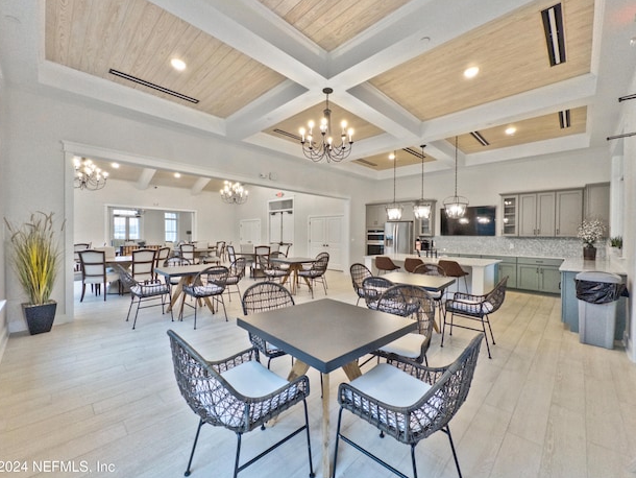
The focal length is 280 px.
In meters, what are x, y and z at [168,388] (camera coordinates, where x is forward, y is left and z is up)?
(2.41, 1.28, -1.29)

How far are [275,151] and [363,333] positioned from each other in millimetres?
5099

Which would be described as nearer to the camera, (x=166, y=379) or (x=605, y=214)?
(x=166, y=379)

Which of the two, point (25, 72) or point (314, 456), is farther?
point (25, 72)

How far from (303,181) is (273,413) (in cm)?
611

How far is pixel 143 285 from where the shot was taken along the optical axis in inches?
166

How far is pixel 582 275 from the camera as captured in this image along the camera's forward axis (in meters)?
3.26

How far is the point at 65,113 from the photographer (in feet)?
12.7

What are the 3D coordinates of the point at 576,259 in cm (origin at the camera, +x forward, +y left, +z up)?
(497, -462, -36)

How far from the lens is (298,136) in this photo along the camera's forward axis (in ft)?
18.9

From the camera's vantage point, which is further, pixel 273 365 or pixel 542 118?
pixel 542 118

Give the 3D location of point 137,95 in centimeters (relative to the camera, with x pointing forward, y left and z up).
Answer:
(402, 260, 206)

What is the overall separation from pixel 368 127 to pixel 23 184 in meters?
5.26

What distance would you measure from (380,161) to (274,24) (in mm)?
5511

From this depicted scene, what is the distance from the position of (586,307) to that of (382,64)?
3.68 m

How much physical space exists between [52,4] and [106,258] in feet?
15.5

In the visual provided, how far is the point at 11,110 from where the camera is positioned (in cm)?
350

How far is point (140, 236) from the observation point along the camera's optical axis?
41.1ft

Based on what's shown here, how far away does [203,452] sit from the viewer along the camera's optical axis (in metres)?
1.73

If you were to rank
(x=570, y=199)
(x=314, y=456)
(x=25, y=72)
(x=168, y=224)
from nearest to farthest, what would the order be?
(x=314, y=456), (x=25, y=72), (x=570, y=199), (x=168, y=224)

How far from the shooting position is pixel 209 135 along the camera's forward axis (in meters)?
5.04

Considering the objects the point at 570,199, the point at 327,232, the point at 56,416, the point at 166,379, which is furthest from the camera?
the point at 327,232

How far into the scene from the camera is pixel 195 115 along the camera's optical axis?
15.3ft
